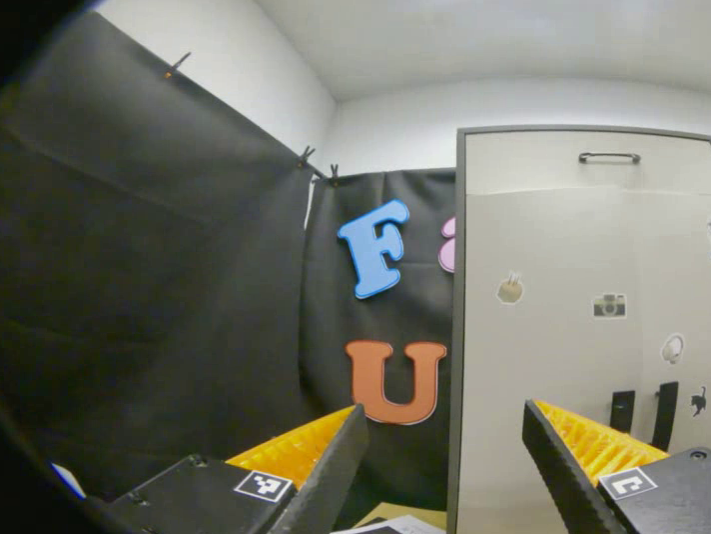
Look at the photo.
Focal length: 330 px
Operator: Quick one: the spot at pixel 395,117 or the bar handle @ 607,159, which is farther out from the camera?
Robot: The spot at pixel 395,117 sits farther back.
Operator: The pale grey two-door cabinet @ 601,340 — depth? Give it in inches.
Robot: It's roughly 12.8in from the lens.
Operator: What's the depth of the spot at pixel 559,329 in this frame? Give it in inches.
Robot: About 14.1in from the camera.
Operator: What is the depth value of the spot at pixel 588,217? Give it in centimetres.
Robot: Maybe 37.1cm.
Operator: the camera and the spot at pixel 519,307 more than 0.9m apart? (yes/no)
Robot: no
